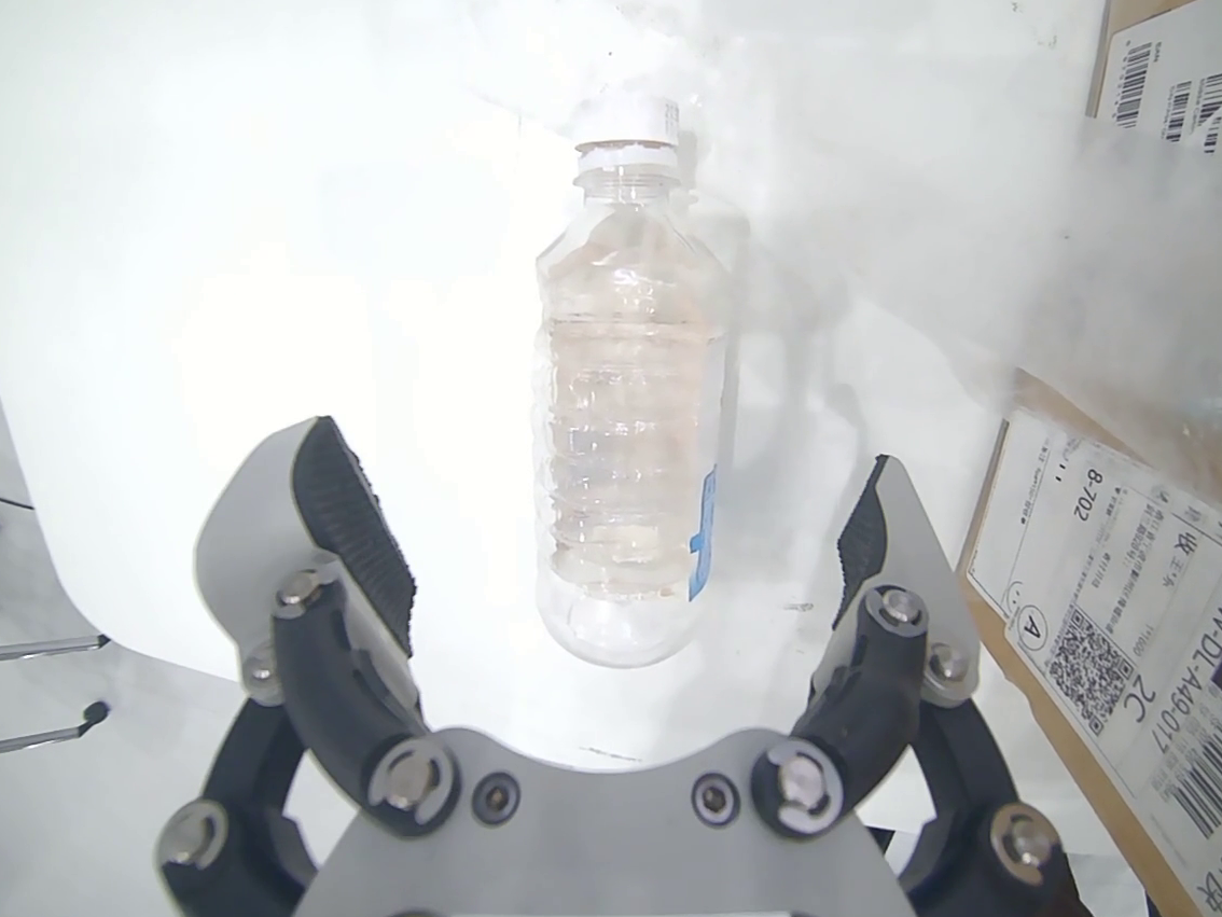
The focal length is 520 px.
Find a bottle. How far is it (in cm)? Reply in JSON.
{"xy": [633, 337], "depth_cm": 14.2}
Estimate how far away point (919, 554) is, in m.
0.099
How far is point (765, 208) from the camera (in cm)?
17.8
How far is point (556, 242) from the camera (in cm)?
15.0
